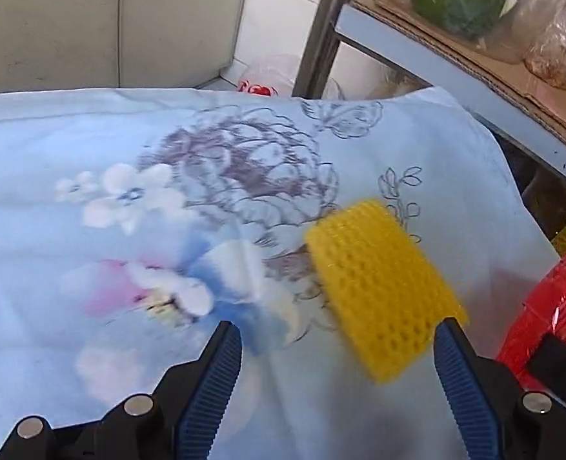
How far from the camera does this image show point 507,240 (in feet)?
0.724

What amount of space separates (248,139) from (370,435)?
6.50 inches

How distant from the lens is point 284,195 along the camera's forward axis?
0.217 metres

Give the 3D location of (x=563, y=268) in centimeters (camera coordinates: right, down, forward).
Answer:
(11.7, 1.7, 13.8)

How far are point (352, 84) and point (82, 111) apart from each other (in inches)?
30.74

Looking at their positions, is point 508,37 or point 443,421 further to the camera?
point 508,37

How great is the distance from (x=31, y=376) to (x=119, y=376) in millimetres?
40

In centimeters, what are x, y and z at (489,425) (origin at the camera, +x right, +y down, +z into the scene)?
(4.1, 4.1, 6.7)

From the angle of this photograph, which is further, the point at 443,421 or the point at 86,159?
the point at 86,159

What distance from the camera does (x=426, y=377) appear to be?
166mm

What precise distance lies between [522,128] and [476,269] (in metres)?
0.207

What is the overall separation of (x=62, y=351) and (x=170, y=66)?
87.7 centimetres

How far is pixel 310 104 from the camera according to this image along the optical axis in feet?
0.774

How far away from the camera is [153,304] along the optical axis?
164 millimetres

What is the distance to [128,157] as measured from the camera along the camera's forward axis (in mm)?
207

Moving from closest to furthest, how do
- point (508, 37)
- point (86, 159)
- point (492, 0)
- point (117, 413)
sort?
point (117, 413), point (86, 159), point (492, 0), point (508, 37)

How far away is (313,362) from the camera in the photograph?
0.163 metres

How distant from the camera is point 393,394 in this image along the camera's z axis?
158 mm

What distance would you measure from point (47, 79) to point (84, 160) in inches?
22.87

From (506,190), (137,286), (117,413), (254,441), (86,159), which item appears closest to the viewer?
(117,413)

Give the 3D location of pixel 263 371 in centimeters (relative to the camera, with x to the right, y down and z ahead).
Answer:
(-0.9, 5.8, 15.6)

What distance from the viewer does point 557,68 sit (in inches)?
13.25

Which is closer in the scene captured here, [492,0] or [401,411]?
[401,411]
